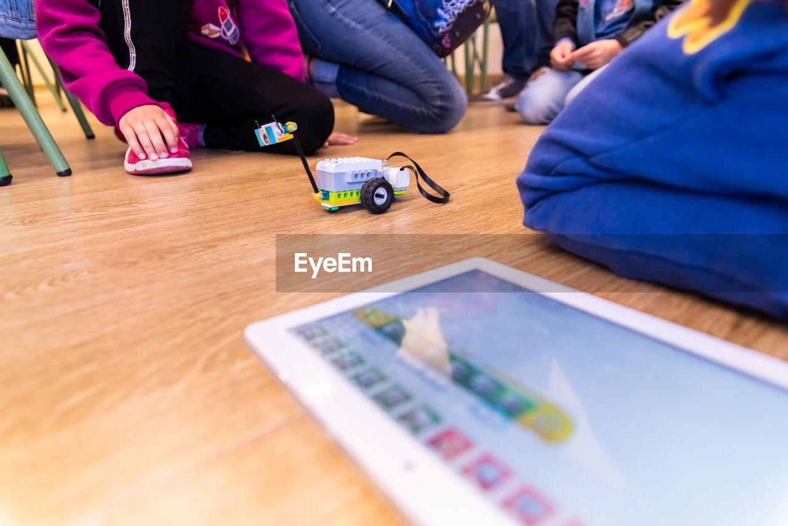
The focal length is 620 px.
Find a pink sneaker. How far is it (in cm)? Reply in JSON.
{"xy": [159, 163], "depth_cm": 89.0}
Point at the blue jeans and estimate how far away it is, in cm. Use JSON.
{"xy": [546, 95], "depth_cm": 137.9}
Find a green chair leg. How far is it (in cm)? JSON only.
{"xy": [74, 104], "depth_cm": 131.5}
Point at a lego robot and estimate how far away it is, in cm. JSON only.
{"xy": [351, 175], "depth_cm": 70.8}
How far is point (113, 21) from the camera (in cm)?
96.5
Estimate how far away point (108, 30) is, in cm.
97.8
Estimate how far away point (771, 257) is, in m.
0.479
